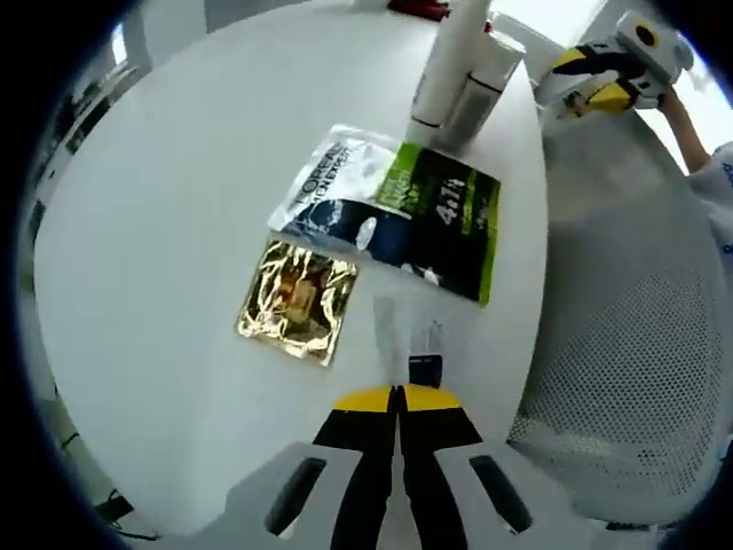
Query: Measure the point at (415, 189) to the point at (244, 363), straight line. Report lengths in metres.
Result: Approx. 0.164 m
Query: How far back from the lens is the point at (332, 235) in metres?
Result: Approx. 0.149 m
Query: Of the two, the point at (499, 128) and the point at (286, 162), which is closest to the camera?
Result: The point at (286, 162)
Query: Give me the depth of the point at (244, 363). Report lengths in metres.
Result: Approx. 0.119 m
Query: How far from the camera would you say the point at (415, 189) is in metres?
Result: Approx. 0.169 m
